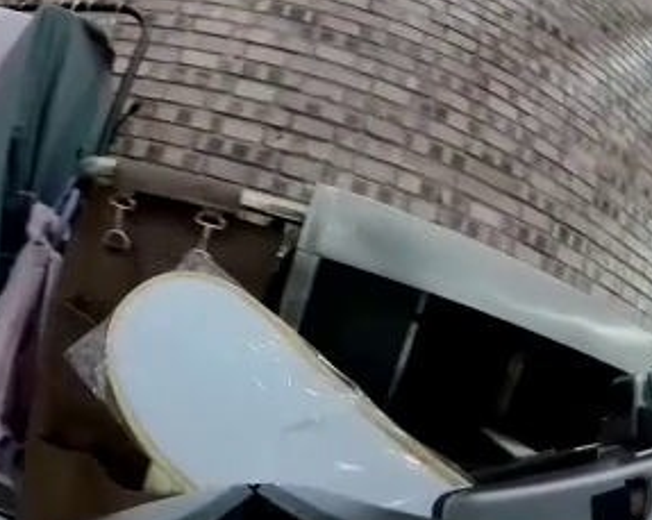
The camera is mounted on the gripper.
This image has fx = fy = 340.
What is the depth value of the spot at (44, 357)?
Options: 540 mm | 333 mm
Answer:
333 mm
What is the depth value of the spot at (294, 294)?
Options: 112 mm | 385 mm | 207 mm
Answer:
385 mm
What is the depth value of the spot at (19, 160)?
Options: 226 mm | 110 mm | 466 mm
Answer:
466 mm
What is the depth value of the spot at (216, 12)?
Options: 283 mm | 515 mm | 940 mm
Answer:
940 mm
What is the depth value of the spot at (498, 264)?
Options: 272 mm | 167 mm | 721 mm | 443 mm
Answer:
443 mm
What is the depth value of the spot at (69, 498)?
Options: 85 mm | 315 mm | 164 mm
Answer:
315 mm
